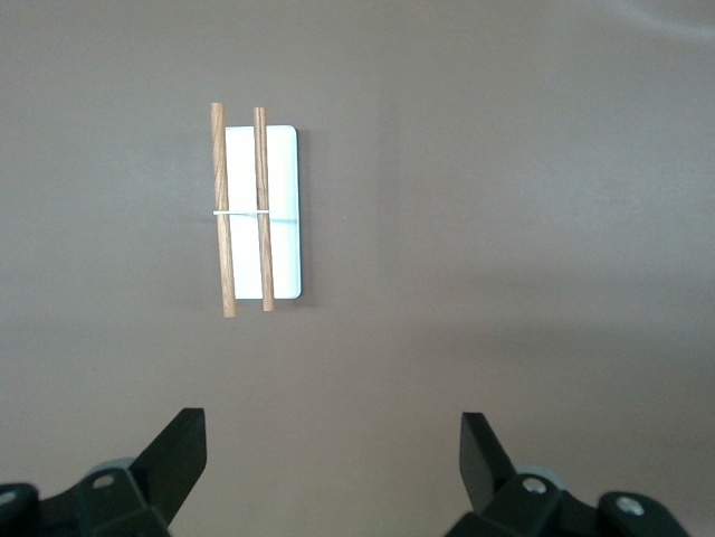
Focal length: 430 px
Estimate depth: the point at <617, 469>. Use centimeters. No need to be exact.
64 cm.

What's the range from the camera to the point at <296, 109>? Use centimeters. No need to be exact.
60 cm.

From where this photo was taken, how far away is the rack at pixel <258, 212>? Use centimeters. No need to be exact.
52 cm.

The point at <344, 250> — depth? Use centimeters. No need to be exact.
62 cm.

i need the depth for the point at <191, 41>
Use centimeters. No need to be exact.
59 cm.

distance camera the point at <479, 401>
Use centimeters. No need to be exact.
64 cm.

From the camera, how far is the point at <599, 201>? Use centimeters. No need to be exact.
60 cm.

